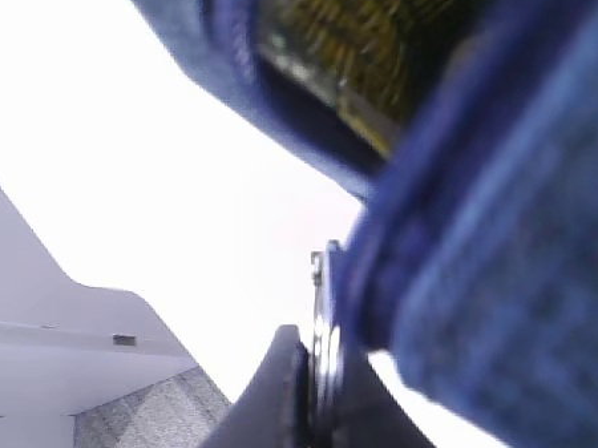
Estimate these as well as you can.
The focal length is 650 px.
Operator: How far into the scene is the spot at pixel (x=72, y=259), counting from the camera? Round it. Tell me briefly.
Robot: About 34 centimeters from the camera.
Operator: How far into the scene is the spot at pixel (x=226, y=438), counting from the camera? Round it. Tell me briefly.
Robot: Its depth is about 8 centimeters.
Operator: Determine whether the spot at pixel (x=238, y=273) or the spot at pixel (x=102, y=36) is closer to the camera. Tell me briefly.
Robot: The spot at pixel (x=238, y=273) sits closer.
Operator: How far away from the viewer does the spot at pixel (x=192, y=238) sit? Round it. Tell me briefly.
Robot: I'd say 29 centimeters.
